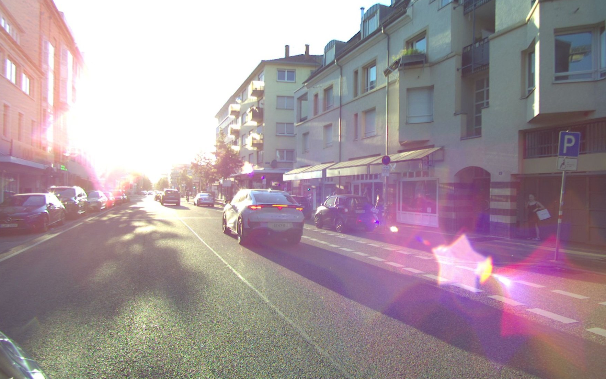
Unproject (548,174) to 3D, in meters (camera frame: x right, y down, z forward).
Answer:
(8.89, -0.54, 12.69)

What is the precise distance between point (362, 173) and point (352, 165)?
1236 millimetres

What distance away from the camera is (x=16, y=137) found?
21.2m

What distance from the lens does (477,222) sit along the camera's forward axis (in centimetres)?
1561

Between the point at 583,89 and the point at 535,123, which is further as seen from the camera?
the point at 535,123

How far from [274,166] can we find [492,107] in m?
28.1

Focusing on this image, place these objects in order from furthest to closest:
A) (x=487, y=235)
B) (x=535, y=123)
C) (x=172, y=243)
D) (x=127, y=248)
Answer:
1. (x=487, y=235)
2. (x=535, y=123)
3. (x=172, y=243)
4. (x=127, y=248)

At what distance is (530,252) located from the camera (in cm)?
1018

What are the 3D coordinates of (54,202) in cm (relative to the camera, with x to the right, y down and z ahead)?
(-1073, 56, 1447)

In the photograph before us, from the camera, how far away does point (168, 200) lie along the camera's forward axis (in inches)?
1344

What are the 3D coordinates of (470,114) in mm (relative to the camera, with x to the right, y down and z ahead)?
(7504, -3259, 15550)

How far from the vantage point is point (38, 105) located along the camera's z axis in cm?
2494

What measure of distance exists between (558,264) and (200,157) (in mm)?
56461

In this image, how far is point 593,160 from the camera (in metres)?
10.4

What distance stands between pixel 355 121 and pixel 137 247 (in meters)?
16.2

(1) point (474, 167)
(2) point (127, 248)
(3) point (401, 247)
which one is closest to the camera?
(2) point (127, 248)

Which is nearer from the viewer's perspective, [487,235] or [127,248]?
[127,248]

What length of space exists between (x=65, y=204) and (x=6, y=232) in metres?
5.96

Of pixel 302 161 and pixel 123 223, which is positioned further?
pixel 302 161

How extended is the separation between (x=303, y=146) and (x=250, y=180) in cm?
1685

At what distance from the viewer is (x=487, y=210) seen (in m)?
15.0

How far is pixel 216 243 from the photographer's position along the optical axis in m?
10.1

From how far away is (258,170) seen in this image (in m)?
41.6
